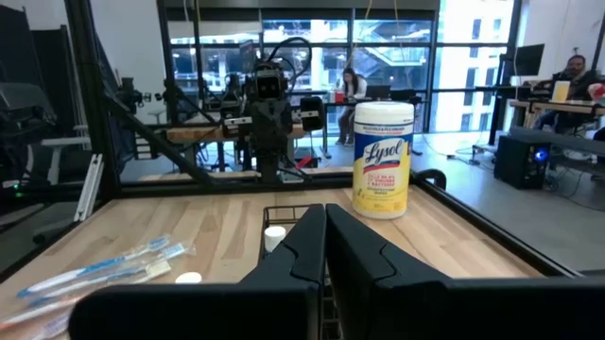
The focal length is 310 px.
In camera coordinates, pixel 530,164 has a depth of 9.5 ft.
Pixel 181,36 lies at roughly 13.3 ft from the camera.
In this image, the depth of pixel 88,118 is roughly 2.1 ft.
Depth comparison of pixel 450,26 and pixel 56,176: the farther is pixel 450,26.
